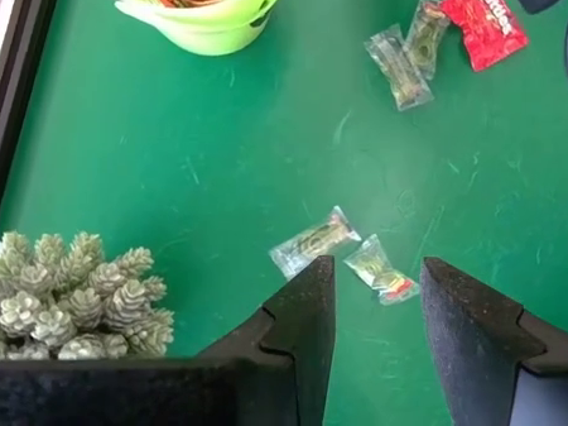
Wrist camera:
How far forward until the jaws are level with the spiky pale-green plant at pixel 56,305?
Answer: 11.2 centimetres
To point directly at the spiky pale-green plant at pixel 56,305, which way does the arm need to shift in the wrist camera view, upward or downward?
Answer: Down
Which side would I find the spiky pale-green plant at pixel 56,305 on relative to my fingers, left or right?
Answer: Left
